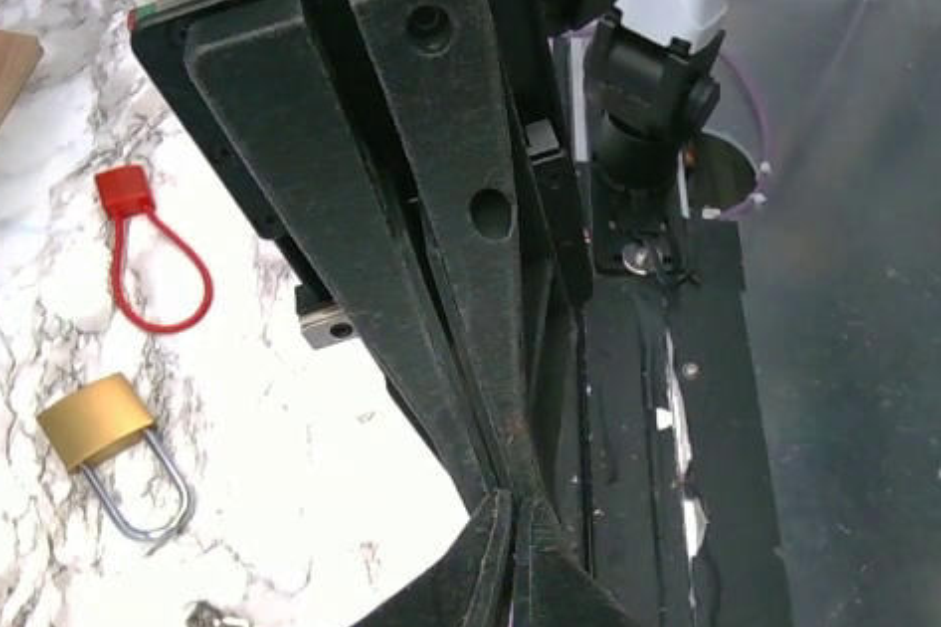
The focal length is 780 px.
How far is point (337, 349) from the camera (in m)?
0.535
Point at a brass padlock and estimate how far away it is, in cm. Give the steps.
Pixel: (100, 420)
Edge pixels: (91, 483), (158, 438)
Apparent size = √((158 − 91)² + (483 − 438)²) = 81 px
Real size ≈ 4.7 cm
Distance = focal length × real size / apparent size = 780 × 4.7 / 81 = 45.3 cm
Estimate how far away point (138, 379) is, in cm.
51.2
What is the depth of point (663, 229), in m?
0.595
